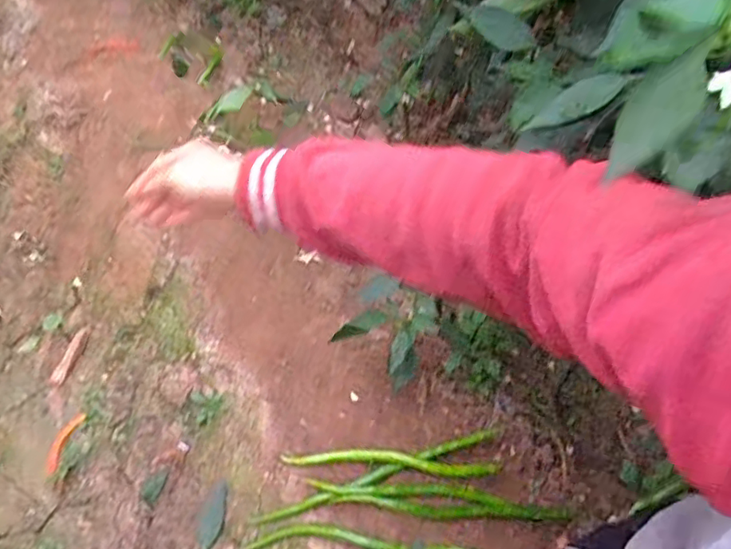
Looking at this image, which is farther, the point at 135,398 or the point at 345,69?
the point at 345,69

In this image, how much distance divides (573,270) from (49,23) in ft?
4.240

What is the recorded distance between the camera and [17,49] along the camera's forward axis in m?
1.232

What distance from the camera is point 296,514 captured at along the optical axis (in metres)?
0.792

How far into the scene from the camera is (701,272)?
0.877 ft

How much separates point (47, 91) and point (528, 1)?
1.015m

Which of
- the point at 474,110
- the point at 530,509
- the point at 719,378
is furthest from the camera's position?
the point at 474,110

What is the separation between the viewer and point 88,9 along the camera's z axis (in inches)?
50.93

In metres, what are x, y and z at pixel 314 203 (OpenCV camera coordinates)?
(-0.037, -0.053, 0.449)

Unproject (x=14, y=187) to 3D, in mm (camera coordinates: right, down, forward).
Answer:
(-623, -155, 1078)

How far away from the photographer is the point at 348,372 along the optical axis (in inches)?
34.81

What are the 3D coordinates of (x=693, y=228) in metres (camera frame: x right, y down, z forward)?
(0.154, -0.022, 0.285)

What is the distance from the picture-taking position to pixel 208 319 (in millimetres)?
931

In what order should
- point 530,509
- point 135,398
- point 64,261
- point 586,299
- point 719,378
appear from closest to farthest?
1. point 719,378
2. point 586,299
3. point 530,509
4. point 135,398
5. point 64,261

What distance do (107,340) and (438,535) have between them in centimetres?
57.3

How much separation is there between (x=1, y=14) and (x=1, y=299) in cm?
67.9

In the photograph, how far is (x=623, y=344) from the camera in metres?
0.296

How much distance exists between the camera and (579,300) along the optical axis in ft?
1.063

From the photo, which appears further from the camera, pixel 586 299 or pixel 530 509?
pixel 530 509

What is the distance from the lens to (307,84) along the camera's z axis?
47.35 inches

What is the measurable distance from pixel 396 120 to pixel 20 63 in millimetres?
766

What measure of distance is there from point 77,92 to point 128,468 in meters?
0.713

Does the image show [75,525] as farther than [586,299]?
Yes
